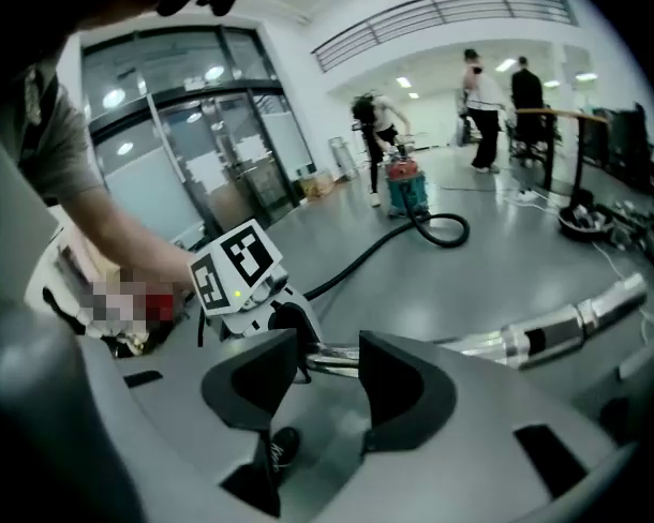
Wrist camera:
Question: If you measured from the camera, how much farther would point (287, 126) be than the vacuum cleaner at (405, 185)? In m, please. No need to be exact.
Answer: 1.7m

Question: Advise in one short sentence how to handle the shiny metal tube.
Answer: Close the jaws firmly around the rigid tube and move it slowly so the attached hose doesn't snag.

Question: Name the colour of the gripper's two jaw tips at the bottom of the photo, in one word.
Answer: Black

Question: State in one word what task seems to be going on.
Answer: Vacuuming

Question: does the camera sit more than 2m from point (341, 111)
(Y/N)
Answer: Y

